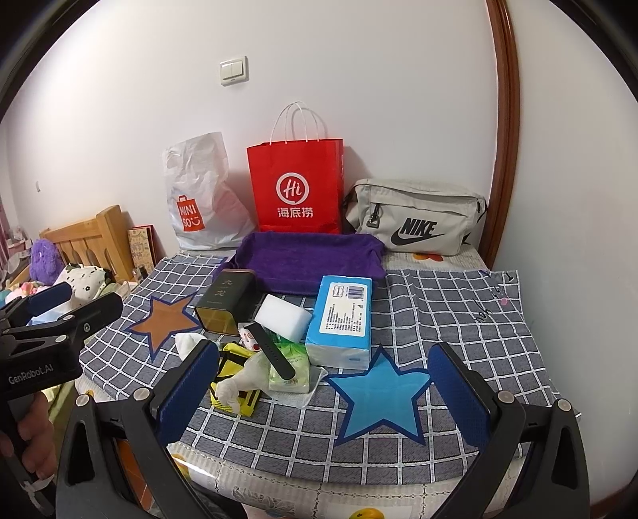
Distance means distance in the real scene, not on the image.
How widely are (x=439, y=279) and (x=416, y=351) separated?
234 millimetres

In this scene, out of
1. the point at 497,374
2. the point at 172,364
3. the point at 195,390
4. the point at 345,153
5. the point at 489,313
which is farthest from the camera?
the point at 345,153

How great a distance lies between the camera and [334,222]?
24.99 inches

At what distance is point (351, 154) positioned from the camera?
0.642m

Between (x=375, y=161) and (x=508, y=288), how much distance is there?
0.497m

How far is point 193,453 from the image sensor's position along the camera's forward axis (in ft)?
0.732

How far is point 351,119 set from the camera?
58.6 cm

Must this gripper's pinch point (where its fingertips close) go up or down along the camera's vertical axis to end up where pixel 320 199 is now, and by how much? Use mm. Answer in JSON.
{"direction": "up", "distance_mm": 219}

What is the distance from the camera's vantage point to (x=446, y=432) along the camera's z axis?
0.242 m

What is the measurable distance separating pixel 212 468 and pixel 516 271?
742mm

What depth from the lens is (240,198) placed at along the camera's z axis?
0.748 meters

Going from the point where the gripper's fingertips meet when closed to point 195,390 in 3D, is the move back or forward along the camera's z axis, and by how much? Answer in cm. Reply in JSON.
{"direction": "back", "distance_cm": 5.0}

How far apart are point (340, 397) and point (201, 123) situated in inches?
32.68

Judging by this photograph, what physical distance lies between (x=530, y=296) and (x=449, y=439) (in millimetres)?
481

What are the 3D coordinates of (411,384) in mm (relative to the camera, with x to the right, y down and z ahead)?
(124, 158, 307)

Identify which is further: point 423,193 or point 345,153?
point 345,153

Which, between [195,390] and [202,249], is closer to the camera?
[195,390]

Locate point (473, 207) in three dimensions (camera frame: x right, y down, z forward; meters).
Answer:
(0.403, -0.174, 0.560)

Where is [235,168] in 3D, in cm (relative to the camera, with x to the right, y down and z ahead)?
(-28.1, -32.9, 69.7)

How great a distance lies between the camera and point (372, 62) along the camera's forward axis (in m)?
0.479

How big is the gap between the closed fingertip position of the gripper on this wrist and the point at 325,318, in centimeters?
23.5

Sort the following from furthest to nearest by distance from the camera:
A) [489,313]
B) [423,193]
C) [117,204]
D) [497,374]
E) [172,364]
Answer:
1. [117,204]
2. [423,193]
3. [489,313]
4. [172,364]
5. [497,374]

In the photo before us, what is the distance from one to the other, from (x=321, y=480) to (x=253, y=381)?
0.525 ft

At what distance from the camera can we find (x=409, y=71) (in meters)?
0.478

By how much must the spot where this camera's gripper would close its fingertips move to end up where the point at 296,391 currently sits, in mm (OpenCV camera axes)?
(-39, 125, 176)

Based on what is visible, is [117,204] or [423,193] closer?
[423,193]

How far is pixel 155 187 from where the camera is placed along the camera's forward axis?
0.752 metres
